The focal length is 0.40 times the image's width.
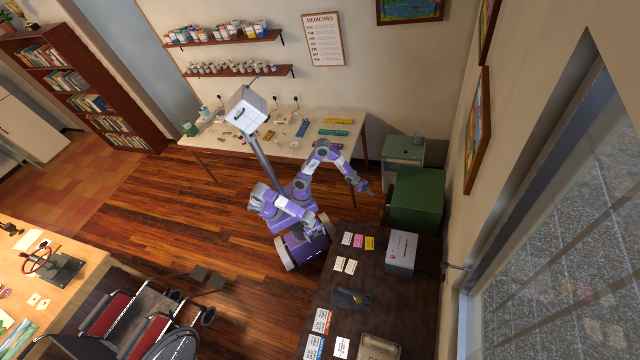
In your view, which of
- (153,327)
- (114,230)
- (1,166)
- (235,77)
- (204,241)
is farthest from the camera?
(1,166)

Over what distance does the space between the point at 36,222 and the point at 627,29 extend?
18.584 ft

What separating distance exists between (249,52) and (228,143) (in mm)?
891

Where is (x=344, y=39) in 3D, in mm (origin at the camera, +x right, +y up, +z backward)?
(193, 1108, -2110)

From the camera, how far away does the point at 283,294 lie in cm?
243.1

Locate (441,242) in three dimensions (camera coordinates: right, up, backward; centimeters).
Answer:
(74.5, -38.3, -164.0)

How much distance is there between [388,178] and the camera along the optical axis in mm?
2584

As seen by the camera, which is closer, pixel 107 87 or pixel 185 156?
pixel 107 87

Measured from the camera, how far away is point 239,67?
8.220 ft

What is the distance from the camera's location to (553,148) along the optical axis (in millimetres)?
475

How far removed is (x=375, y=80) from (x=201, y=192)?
100.47 inches

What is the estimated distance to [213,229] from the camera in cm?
306.3

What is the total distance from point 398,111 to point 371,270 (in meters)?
1.513

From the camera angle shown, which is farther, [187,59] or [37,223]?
[37,223]

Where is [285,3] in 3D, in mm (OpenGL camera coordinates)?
(-263, 1347, -2041)

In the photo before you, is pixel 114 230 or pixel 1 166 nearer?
pixel 114 230

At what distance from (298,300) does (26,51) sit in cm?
439.1

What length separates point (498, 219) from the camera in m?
0.723

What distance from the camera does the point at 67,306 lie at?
194.6 centimetres

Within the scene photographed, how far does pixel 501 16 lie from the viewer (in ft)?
3.058

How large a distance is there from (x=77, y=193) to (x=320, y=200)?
3807mm

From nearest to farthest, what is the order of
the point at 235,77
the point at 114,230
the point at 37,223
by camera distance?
the point at 235,77 → the point at 114,230 → the point at 37,223

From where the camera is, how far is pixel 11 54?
3346mm
